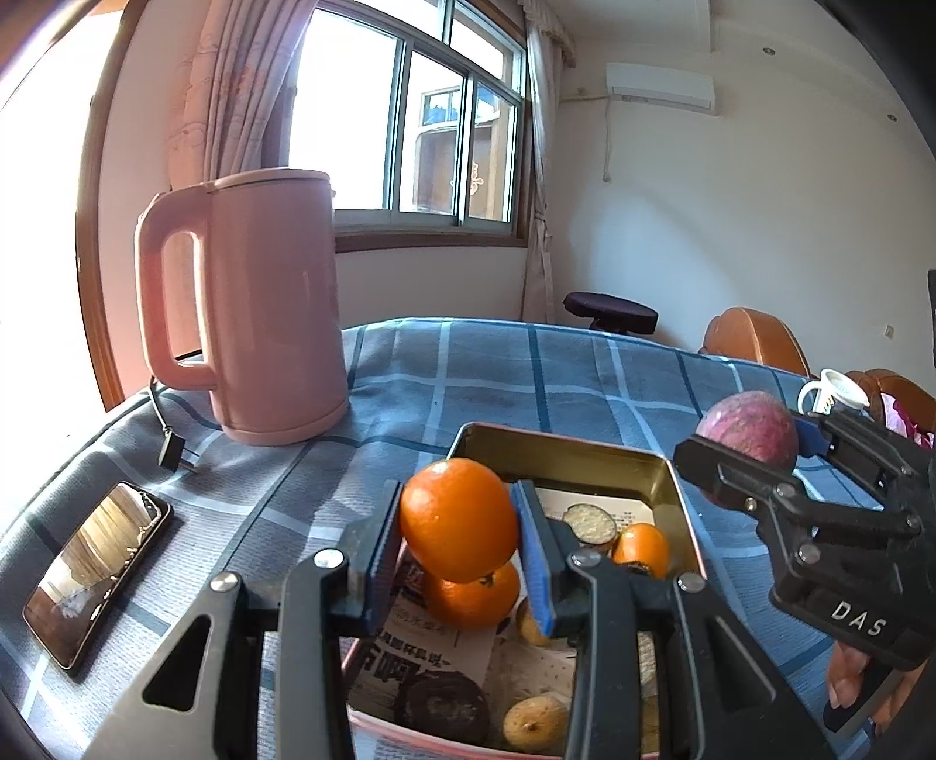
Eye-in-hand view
For the pink kettle and the purple fruit, which is farther from the camera? The pink kettle
3 inches of clearance, enough for the orange at x=460, y=526? Yes
How long would a straight line from the orange at x=460, y=526 to the pink kettle at x=271, y=368 be, in inches? A rough figure will do. 9 inches
